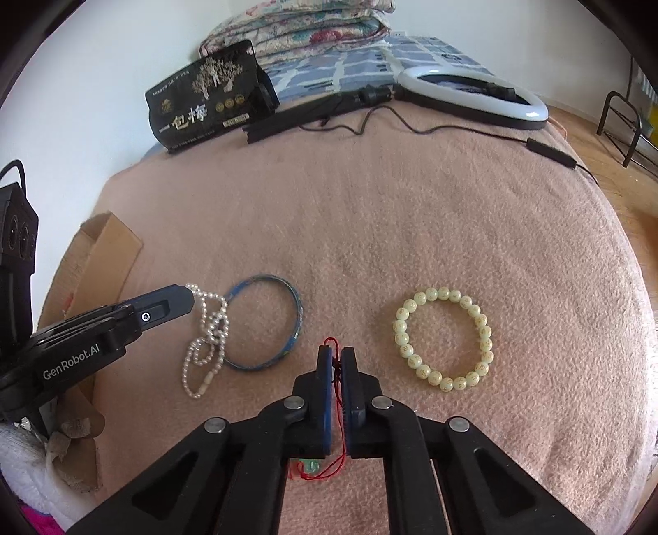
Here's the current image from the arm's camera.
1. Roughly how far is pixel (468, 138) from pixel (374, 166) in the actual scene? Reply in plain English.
A string stretched from pixel (468, 138) to pixel (374, 166) would measure 12.2 centimetres.
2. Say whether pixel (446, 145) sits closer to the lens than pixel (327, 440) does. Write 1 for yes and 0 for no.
0
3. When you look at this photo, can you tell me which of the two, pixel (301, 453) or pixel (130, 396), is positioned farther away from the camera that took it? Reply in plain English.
Given pixel (301, 453) and pixel (130, 396), the farther one from the lens is pixel (130, 396).
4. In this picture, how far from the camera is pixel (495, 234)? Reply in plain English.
Relative to the camera, pixel (495, 234) sits at a depth of 15.4 centimetres.
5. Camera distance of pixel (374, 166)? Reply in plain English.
The distance between the camera and pixel (374, 166) comes out to 21.5 centimetres.
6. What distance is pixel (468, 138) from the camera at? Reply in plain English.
From the viewpoint of this photo, pixel (468, 138) is 21.4 centimetres away.
